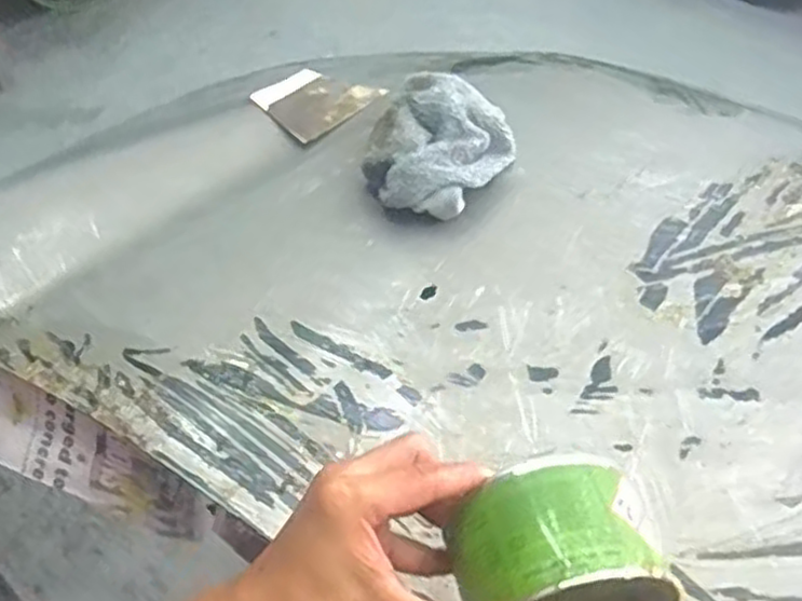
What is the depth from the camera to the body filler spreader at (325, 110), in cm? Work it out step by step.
Edge pixels: (250, 100), (387, 92)
Real size across the line of sight ≈ 15.1 cm
Size in the image = √((387 − 250)² + (100 − 92)²) = 137 px
Focal length ≈ 770 px
Depth = focal length × real size / size in the image = 770 × 15.1 / 137 = 84.9 cm
